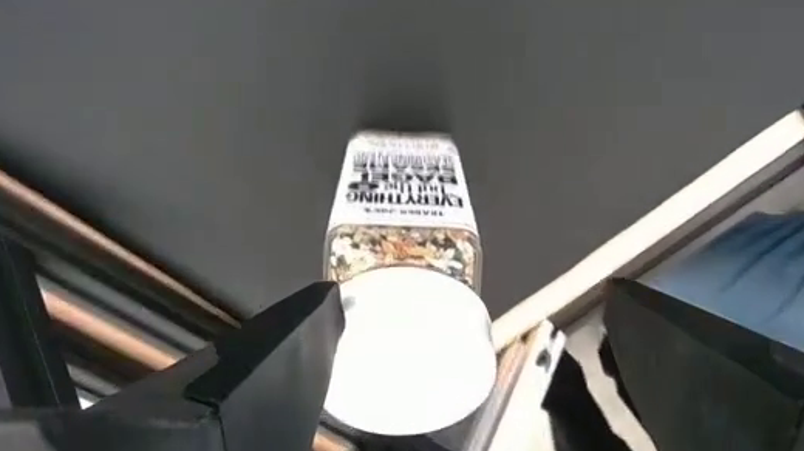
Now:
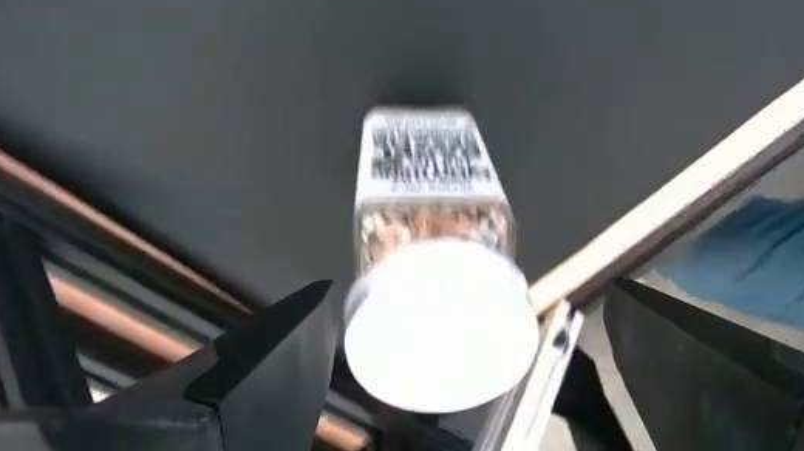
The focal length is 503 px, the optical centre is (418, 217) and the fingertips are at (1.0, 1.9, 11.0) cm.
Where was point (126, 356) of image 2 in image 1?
[114, 365]
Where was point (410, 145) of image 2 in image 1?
[388, 170]
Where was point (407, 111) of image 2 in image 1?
[390, 136]
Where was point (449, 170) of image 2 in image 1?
[422, 196]
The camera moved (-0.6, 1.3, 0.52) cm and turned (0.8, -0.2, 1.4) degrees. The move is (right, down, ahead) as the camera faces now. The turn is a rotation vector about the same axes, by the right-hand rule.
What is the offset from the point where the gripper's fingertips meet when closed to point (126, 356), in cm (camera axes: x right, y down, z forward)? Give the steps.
Match in image 1: (114, 365)
Lens distortion: small
Corrected for the turn = (114, 365) rotated by (-0.8, 0.2, -1.4) degrees = (119, 380)
Shift in y = 380 - 356 = 24 px
Pixels from centre = 380 - 217 = 163 px
Depth = (focal length * move down - pixels from centre * move ahead) / shift = (503 * 1.3 - 163 * 0.52) / 24 = (653.9 - 84.76) / 24 = 569.14 / 24 = 23.7 cm
Right of the camera ~ -13.9 cm
Down from the camera ~ 6.6 cm
Offset = (right, down, depth) - fingertips = (-13.9, 6.6, 23.7) - (1.0, 1.9, 11.0) = (-14.9, 4.7, 12.7) cm
Between the fingers? no
